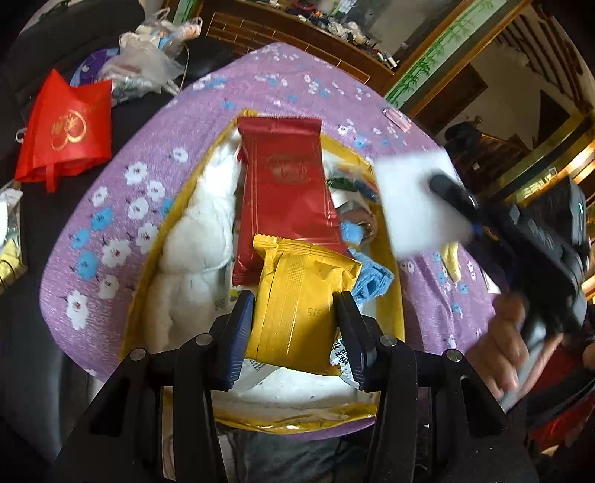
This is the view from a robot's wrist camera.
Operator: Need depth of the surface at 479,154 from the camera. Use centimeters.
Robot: Estimated at 249.0 centimeters.
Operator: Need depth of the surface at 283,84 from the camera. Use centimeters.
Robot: Estimated at 37.3 centimeters.
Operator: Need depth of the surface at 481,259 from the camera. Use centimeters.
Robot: Estimated at 16.7 centimeters.
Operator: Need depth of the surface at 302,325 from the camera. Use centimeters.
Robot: Estimated at 10.6 centimeters.
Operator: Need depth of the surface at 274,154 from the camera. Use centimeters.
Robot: Estimated at 17.7 centimeters.
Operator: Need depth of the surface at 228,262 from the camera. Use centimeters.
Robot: Estimated at 14.4 centimeters.
